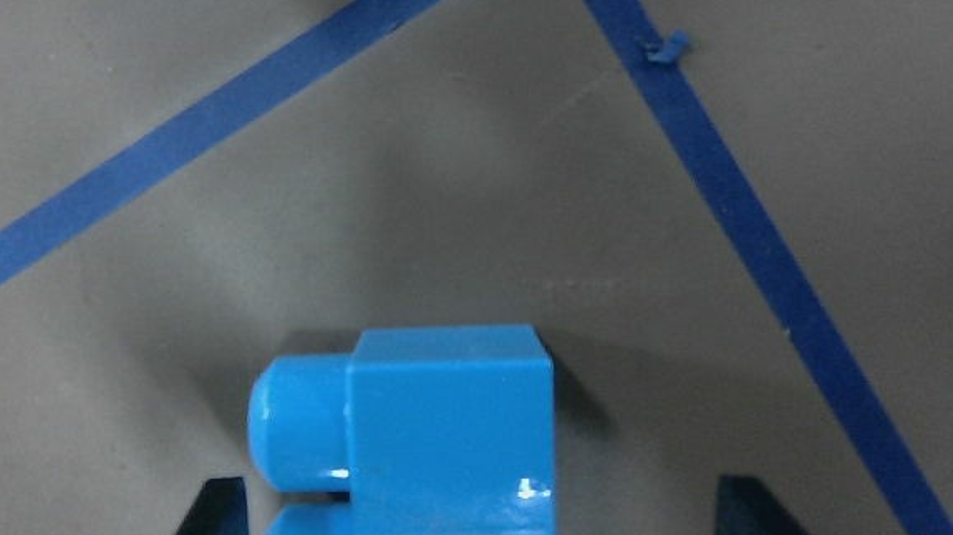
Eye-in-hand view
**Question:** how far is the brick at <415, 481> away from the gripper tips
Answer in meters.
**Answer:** 0.026

